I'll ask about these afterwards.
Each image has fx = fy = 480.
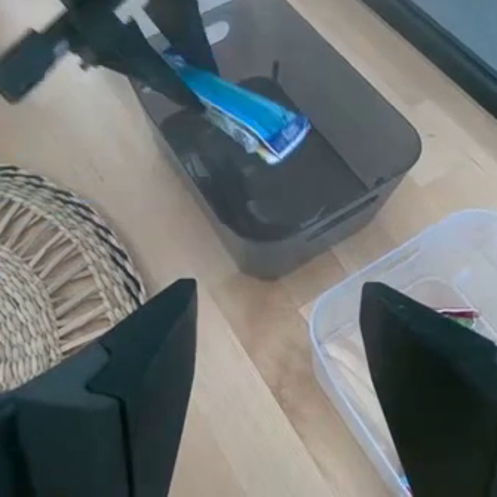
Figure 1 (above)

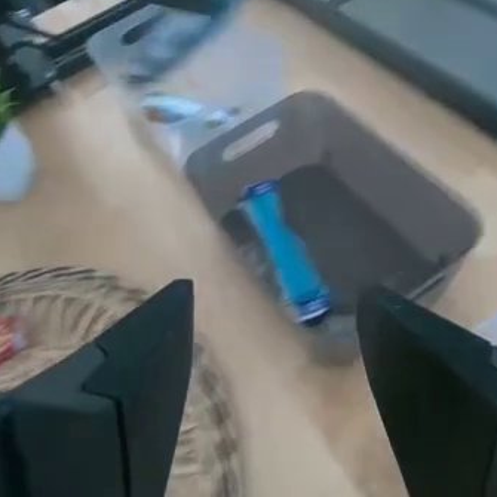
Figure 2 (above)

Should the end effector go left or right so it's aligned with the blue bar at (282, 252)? right
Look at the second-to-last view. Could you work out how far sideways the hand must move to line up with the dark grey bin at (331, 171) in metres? right by 0.070m
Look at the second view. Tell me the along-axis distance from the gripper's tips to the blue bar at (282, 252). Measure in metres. 0.264m
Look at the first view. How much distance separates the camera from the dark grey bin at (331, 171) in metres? 0.393m
